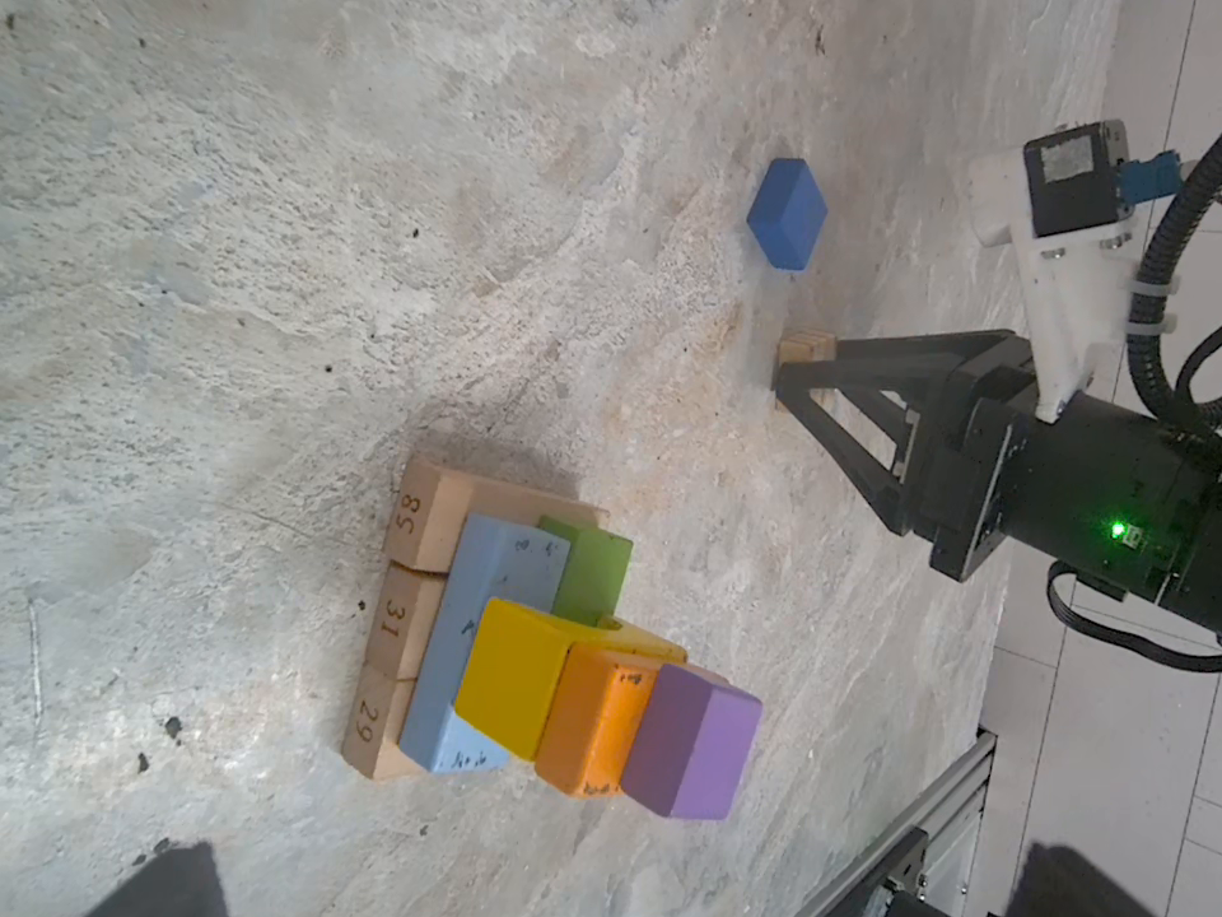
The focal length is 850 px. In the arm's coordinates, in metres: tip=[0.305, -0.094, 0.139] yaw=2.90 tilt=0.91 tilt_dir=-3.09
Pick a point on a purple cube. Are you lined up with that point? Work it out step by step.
Purple cube: at (691, 746)
Spot straight below the gripper: (107, 573)
Offset right in the image ≈ 0.083 m
Offset up in the image ≈ -0.044 m
Image right, in the arm's axes = (cos(yaw), sin(yaw)) = (cos(2.90), sin(2.90)) = (-0.971, 0.239)
Image up, in the arm's axes = (-sin(yaw), cos(yaw)) = (-0.239, -0.971)
Move = offset right · image right + offset up · image up = 0.083 · (-0.971, 0.239) + (-0.044) · (-0.239, -0.971) = (-0.070, 0.063) m
New position = tip + move = (0.305, -0.094) + (-0.070, 0.063) = (0.235, -0.031) m
Distance to move = √((-0.070)² + 0.063²) = 0.094 m
Lined up (within 0.02 m)? 0.094 ≥ 0.02, so no
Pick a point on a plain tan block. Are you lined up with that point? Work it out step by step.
Plain tan block: at (377, 715)
Spot straight below the gripper: (107, 573)
Offset right in the image ≈ 0.054 m
Offset up in the image ≈ -0.054 m
Image right, in the arm's axes = (cos(yaw), sin(yaw)) = (cos(2.90), sin(2.90)) = (-0.971, 0.239)
Image up, in the arm's axes = (-sin(yaw), cos(yaw)) = (-0.239, -0.971)
Move = offset right · image right + offset up · image up = 0.054 · (-0.971, 0.239) + (-0.054) · (-0.239, -0.971) = (-0.040, 0.065) m
New position = tip + move = (0.305, -0.094) + (-0.040, 0.065) = (0.265, -0.029) m
Distance to move = √((-0.040)² + 0.065²) = 0.076 m
Lined up (within 0.02 m)? 0.076 ≥ 0.02, so no
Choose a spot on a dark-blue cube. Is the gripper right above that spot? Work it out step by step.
Dark-blue cube: at (784, 215)
Spot straight below the gripper: (107, 573)
Offset right in the image ≈ 0.242 m
Offset up in the image ≈ 0.060 m
Image right, in the arm's axes = (cos(yaw), sin(yaw)) = (cos(2.90), sin(2.90)) = (-0.971, 0.239)
Image up, in the arm's axes = (-sin(yaw), cos(yaw)) = (-0.239, -0.971)
Move = offset right · image right + offset up · image up = 0.242 · (-0.971, 0.239) + 0.060 · (-0.239, -0.971) = (-0.249, 0.000) m
New position = tip + move = (0.305, -0.094) + (-0.249, 0.000) = (0.056, -0.094) m
Distance to move = √((-0.249)² + 0.000²) = 0.249 m
Lined up (within 0.02 m)? 0.249 ≥ 0.02, so no
